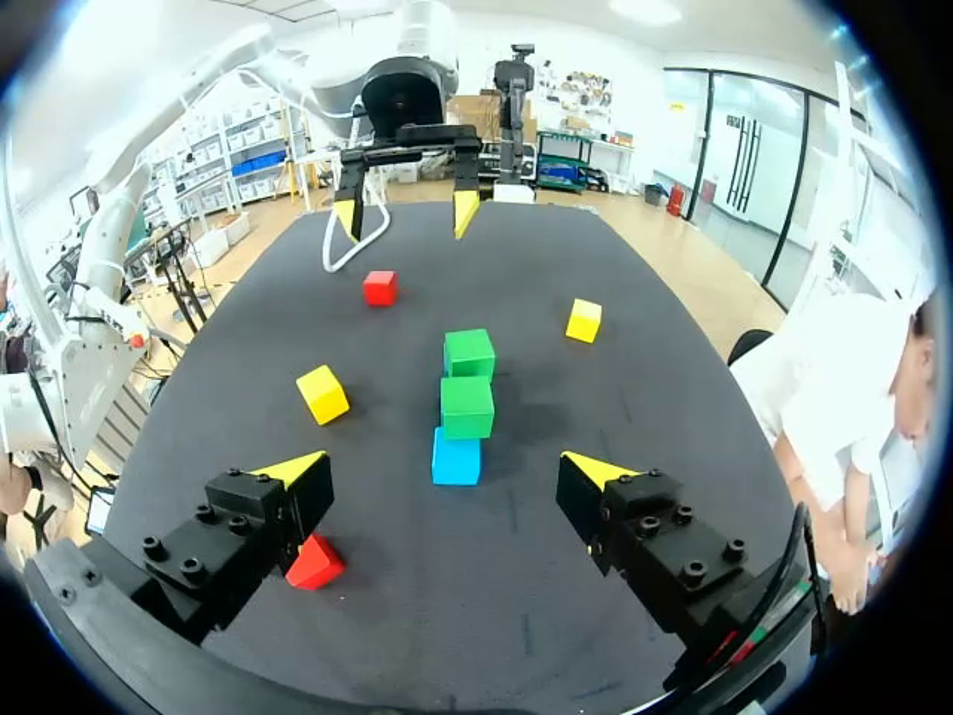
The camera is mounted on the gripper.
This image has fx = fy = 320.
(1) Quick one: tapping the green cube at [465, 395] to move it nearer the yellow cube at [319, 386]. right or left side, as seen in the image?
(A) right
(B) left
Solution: (A)
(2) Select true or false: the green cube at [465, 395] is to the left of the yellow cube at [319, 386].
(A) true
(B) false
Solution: (B)
